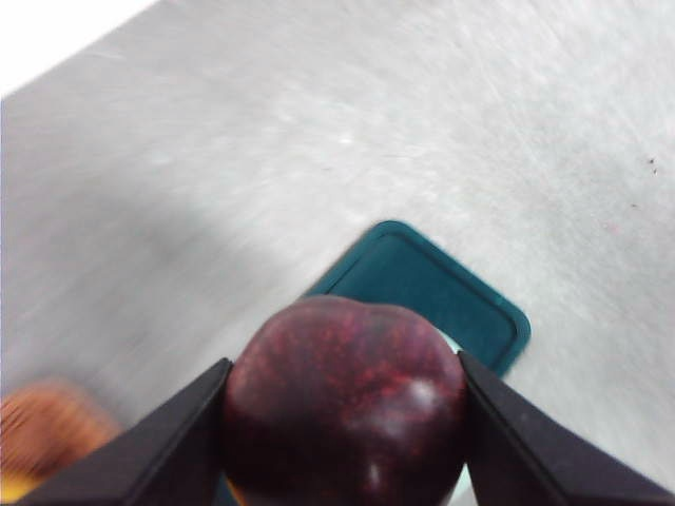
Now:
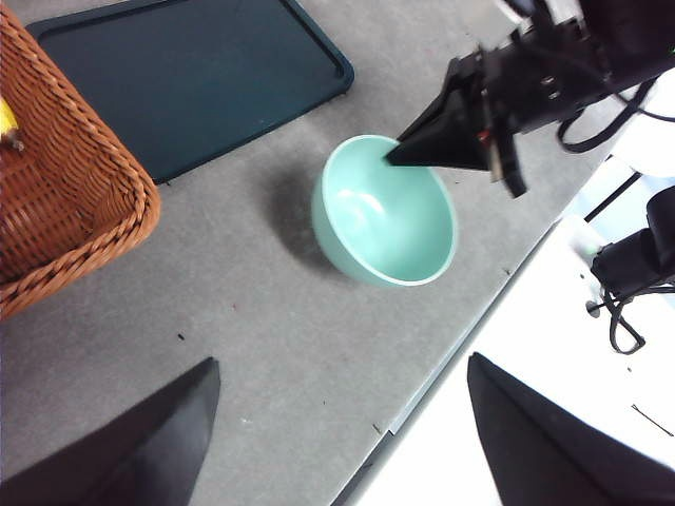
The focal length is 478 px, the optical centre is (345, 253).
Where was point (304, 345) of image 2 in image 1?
out of view
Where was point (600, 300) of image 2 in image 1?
out of view
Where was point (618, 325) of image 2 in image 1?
out of view
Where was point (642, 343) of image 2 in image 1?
out of view
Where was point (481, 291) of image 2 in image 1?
out of view
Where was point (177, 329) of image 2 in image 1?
out of view
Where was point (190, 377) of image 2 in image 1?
on the gripper
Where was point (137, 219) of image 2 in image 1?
out of view
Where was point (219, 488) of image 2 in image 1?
out of view
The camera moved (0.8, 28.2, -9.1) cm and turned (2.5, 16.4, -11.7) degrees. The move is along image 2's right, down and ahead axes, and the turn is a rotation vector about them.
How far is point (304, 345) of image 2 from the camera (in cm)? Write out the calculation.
Same point in image 1: out of view, so can't triangulate
Depth by eye: about 36.7 cm
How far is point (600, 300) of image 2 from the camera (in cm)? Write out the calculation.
Same point in image 1: out of view, so can't triangulate
Depth by eye: about 52.2 cm
